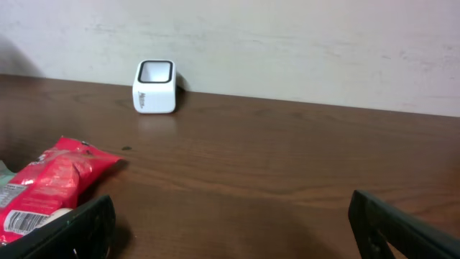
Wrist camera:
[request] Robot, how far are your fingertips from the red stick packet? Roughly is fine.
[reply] 11in.
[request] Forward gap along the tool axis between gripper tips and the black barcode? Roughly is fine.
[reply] 4in.
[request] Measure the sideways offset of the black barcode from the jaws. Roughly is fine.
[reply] 8in to the left.
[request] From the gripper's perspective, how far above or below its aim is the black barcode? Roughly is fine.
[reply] 4in down.
